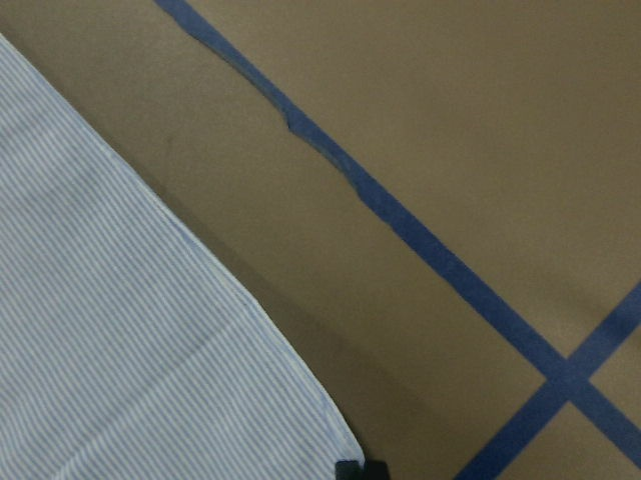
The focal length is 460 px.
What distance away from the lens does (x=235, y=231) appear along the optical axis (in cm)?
18.8

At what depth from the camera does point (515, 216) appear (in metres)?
0.180

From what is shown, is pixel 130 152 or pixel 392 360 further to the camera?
pixel 130 152

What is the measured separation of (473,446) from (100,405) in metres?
0.138

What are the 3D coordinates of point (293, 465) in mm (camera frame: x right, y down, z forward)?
(-10, 80, 163)

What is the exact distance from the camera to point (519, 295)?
0.175 meters

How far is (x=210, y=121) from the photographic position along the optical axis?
0.648 feet

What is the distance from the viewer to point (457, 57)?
0.194m

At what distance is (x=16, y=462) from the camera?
16.8cm

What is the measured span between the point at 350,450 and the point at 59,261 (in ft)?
0.443

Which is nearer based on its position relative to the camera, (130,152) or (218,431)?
(218,431)

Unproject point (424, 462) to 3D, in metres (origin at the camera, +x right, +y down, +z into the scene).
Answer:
(0.037, 0.081, 0.167)

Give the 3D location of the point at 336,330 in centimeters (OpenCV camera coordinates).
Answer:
(0.5, 3.5, 17.8)

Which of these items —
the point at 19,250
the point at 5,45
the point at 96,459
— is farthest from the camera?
the point at 5,45

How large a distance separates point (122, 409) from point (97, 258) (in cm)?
5.9

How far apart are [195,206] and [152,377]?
0.069 m

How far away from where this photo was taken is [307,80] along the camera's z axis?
0.647ft

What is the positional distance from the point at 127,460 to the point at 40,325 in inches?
2.47

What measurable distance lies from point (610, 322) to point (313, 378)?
0.365ft

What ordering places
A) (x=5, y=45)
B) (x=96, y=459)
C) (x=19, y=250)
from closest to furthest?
1. (x=96, y=459)
2. (x=19, y=250)
3. (x=5, y=45)

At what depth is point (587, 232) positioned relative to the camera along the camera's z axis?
17.7 centimetres

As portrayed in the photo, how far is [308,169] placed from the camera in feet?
0.624
